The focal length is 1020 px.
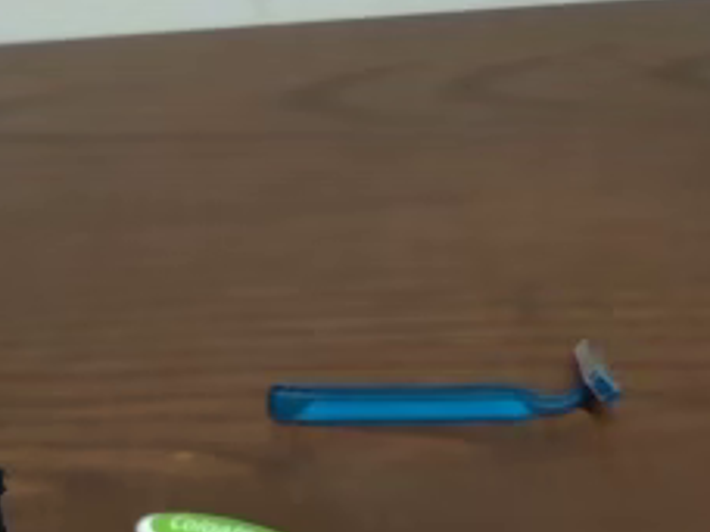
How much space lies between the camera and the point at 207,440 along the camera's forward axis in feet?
1.138

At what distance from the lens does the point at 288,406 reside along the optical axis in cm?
35.0

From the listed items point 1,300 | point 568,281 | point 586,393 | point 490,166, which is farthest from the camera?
point 490,166

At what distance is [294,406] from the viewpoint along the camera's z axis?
349mm

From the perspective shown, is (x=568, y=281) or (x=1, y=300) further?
(x=1, y=300)

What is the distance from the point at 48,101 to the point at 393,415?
1.024ft

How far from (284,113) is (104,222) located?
11.3cm

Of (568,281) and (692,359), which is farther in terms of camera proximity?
(568,281)

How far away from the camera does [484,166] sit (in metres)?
0.463

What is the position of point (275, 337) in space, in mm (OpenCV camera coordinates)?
(-28, 25, 385)

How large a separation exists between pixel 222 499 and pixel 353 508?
41mm

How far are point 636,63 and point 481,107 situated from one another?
3.80 inches

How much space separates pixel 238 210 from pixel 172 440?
5.27 inches

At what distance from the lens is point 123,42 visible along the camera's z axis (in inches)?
24.01

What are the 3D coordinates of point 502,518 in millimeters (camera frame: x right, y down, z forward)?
(45, 74, 308)

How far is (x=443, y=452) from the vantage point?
33.1 cm

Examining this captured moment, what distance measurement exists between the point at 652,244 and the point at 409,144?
0.133 m

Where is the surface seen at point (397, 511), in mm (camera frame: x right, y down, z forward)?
(14, 73, 314)

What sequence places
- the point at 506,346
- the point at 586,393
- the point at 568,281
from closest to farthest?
the point at 586,393
the point at 506,346
the point at 568,281

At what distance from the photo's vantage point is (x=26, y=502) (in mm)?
336

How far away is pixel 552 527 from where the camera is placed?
303 mm

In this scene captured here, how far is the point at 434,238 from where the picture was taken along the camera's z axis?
425 mm

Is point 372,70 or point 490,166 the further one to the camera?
point 372,70
